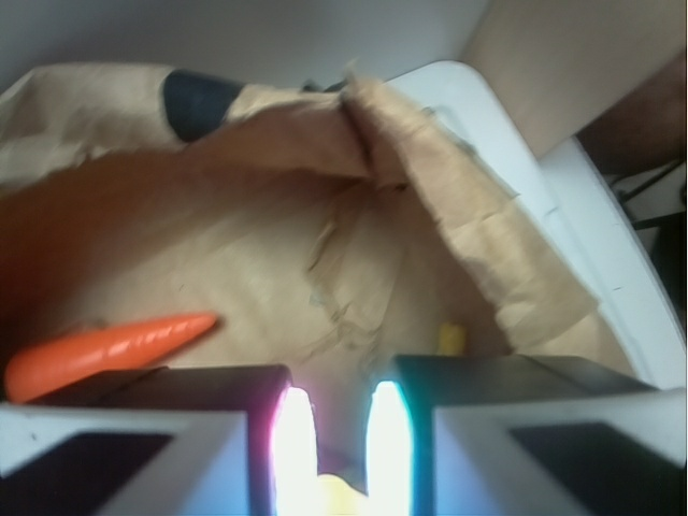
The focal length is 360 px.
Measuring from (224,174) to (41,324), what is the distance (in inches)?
4.61

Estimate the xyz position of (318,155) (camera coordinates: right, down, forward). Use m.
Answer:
(-0.002, -0.031, 0.101)

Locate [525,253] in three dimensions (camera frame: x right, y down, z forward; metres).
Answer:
(0.039, -0.002, 0.068)

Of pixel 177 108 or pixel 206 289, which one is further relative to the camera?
pixel 206 289

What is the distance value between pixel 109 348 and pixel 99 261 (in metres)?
0.045

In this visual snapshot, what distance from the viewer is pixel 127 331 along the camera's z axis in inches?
6.07

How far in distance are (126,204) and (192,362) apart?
80mm

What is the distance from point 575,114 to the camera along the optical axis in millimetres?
152

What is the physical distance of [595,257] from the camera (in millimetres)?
188

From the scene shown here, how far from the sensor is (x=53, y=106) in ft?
0.276

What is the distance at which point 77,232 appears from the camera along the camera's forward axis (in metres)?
0.153

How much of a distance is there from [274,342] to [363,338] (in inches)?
1.73

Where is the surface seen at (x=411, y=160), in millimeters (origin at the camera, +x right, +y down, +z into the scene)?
(16, -19, 65)

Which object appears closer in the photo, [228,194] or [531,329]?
[531,329]

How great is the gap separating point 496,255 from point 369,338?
115mm

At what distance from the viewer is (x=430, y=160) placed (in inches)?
2.55

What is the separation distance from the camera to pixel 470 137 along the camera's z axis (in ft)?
0.643

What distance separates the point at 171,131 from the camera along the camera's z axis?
7.7cm

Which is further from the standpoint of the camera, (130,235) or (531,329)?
(130,235)

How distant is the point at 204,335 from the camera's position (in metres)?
0.172

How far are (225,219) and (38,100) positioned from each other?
0.332 ft
